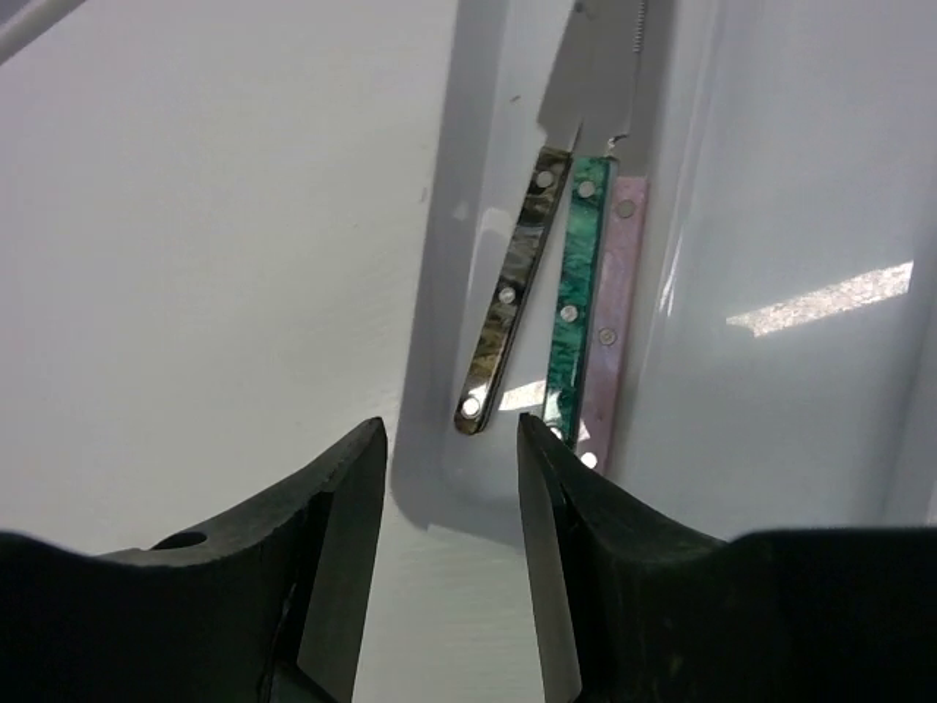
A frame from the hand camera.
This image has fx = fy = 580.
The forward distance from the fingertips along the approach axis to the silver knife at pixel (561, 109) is 0.13 m.
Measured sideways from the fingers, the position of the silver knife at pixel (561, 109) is 0.04 m to the right.
